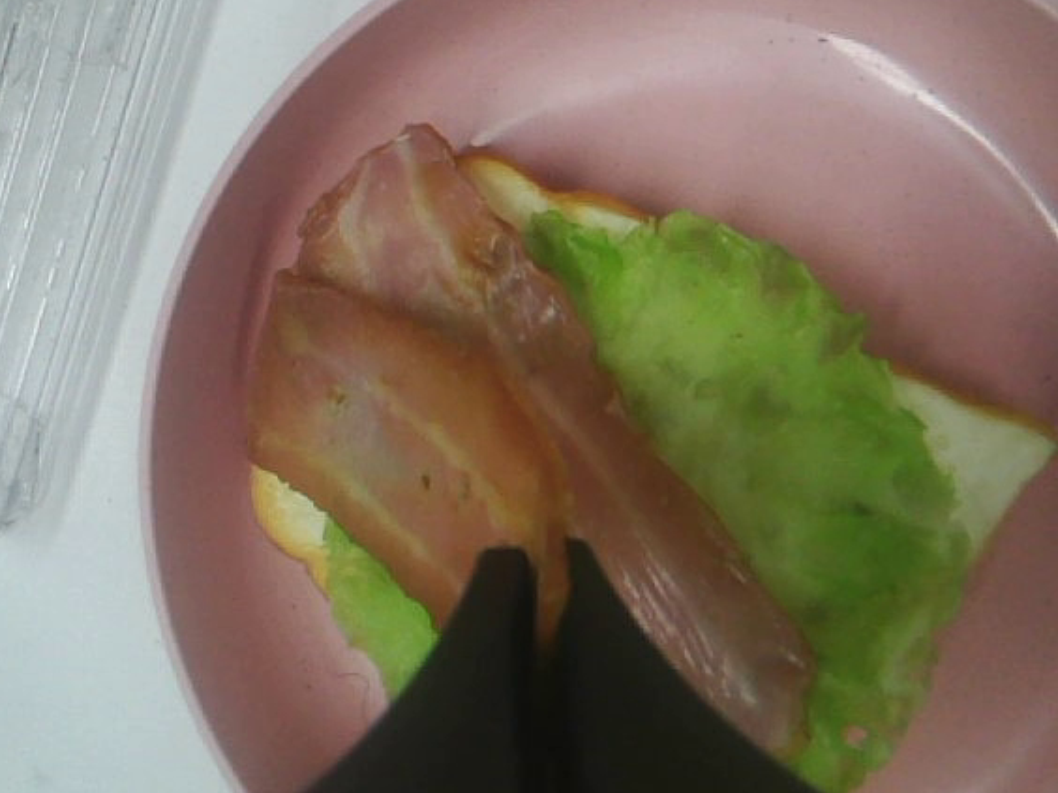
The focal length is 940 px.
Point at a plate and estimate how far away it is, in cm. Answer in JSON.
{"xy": [899, 117], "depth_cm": 17.2}
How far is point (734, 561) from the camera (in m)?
0.157
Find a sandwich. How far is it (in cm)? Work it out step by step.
Location: (524, 364)
Edges: (257, 359), (963, 591)
Apparent size = sqrt((963 - 257)^2 + (591 - 359)^2) = 743 px
Physical size ≈ 12.7 cm
Depth = focal length * physical size / apparent size = 940 * 12.7 / 743 = 16.1 cm
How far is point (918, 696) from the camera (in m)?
0.153
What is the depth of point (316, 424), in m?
0.160
